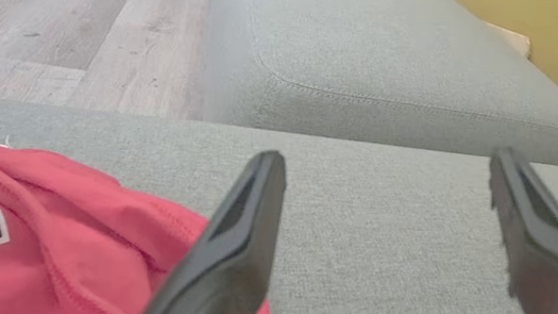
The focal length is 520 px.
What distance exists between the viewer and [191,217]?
10.31 inches

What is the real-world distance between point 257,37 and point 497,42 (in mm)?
496

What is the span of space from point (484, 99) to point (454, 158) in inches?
9.97

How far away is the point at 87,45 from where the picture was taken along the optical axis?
1349 mm

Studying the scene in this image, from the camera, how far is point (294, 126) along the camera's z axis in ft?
2.043

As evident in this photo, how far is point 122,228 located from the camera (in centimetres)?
25.0

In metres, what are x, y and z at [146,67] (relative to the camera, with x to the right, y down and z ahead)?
(-0.307, -0.214, 1.302)

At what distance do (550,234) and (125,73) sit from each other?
1266mm

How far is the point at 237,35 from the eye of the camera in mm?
770

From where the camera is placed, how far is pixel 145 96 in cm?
118.4

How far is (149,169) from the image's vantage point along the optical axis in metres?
0.353

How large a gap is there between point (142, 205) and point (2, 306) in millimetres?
63

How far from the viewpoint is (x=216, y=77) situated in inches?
30.63

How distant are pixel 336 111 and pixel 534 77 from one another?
400mm

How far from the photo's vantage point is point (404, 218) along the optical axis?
346 millimetres

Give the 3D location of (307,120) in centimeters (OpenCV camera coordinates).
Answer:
(3.5, -4.3, 62.2)

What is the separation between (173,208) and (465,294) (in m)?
0.167

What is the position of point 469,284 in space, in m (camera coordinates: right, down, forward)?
(0.112, 0.076, 0.297)
